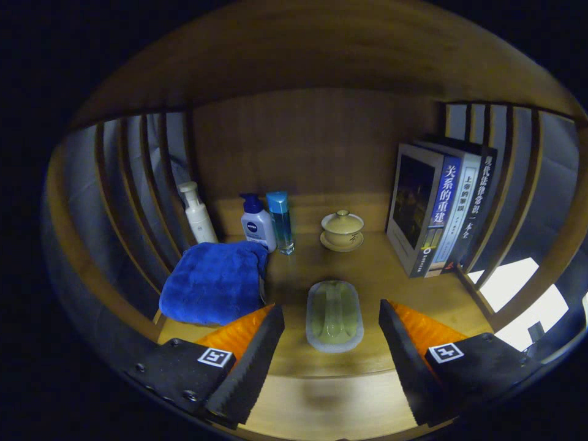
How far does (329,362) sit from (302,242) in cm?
30.7

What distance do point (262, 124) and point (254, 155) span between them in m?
0.079

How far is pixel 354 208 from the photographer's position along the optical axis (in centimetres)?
44.2

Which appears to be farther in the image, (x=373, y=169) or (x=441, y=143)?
(x=373, y=169)

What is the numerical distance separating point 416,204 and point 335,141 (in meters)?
0.212

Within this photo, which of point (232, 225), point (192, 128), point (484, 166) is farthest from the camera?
point (232, 225)

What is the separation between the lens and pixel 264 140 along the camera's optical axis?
0.380 m

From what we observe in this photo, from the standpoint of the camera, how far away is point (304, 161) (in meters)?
0.397

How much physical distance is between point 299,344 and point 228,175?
0.397 m

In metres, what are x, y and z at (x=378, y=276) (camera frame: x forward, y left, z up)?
(0.327, -0.150, -0.117)

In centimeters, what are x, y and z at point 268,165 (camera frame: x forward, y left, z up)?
(40.8, 5.7, 13.2)

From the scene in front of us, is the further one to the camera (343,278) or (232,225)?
(232,225)

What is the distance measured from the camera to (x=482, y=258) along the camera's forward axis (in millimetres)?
212

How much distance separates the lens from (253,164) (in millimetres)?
409

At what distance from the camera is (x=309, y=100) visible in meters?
0.327

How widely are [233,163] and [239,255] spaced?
23.4 centimetres

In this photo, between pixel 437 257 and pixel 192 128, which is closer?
pixel 437 257

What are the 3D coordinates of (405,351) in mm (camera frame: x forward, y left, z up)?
(64, -49, -72)

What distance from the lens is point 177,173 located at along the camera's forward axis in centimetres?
34.4

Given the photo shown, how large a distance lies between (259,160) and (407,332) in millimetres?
412

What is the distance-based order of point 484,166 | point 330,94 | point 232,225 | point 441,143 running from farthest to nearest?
point 232,225
point 330,94
point 441,143
point 484,166

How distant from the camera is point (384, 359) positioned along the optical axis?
17.7 cm

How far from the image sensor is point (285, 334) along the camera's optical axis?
0.242 m
